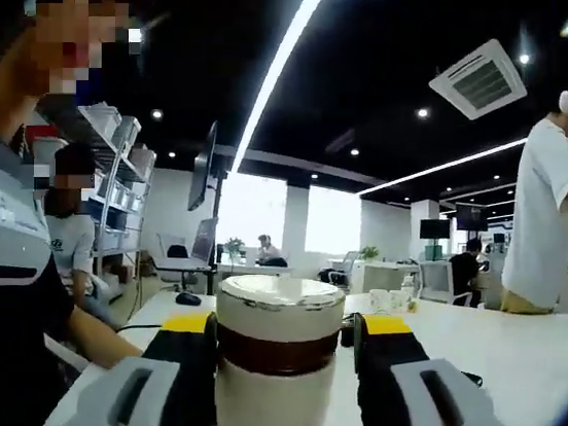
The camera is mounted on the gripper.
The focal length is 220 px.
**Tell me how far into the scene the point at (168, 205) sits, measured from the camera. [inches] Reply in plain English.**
The point at (168, 205) sits 166.8 in from the camera.

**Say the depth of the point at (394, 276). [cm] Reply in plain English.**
The point at (394, 276) sits 317.8 cm from the camera.

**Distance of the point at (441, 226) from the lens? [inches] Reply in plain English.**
Relative to the camera, the point at (441, 226) sits at a depth of 118.4 in.

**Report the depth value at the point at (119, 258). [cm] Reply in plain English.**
Relative to the camera, the point at (119, 258) sits at a depth of 263.4 cm.

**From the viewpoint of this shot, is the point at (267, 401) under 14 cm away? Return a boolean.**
true

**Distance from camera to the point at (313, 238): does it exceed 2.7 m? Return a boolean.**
true

